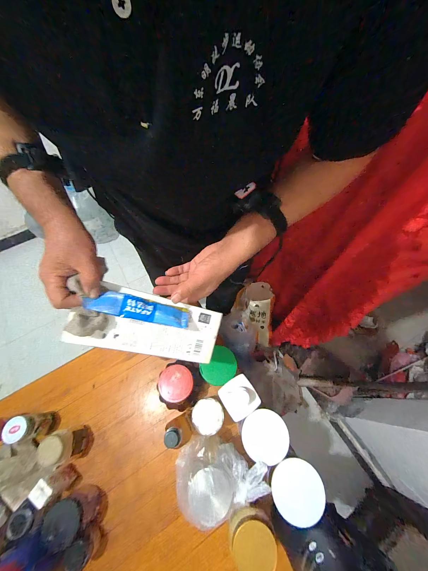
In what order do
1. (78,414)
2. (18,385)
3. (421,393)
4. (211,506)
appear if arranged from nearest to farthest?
(211,506)
(78,414)
(421,393)
(18,385)

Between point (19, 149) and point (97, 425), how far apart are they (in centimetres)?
74.3

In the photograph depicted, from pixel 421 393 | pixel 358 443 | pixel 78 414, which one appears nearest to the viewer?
pixel 78 414

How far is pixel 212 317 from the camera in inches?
16.52

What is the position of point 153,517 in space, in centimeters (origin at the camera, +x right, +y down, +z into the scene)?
(-16.5, 62.9, 57.2)

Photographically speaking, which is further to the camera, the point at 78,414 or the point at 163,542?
the point at 78,414

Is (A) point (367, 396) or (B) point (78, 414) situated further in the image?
(A) point (367, 396)

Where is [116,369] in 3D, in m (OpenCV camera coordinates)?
(-0.340, 0.294, 0.737)

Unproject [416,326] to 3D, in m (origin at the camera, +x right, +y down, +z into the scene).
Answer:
(1.286, 0.262, 1.341)

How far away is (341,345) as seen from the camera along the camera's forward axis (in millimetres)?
1226

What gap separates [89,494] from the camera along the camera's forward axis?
58.0cm

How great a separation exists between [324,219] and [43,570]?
1083mm

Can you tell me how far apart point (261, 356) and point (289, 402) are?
9.30 inches

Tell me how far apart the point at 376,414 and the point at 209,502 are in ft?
2.647

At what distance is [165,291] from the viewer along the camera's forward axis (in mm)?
415

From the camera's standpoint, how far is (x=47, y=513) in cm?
54.6

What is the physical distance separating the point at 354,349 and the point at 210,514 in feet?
3.615

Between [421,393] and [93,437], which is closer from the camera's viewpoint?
[93,437]

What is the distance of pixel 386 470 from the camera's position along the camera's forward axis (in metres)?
0.865

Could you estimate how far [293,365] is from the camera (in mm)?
1155

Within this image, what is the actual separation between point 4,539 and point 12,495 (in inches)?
2.97

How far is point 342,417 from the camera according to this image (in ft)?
3.328

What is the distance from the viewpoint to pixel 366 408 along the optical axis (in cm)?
91.7
